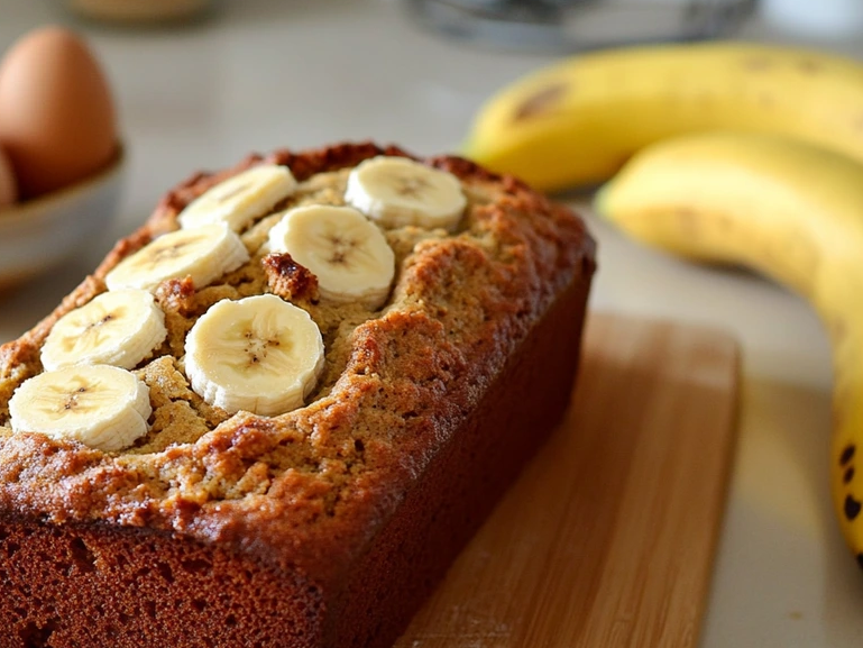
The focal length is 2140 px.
From the camera, how far is the brown egg at pixel (51, 111)?
1. 496 centimeters 2. 264 centimeters 3. 75 centimeters 4. 140 centimeters
-> 3.
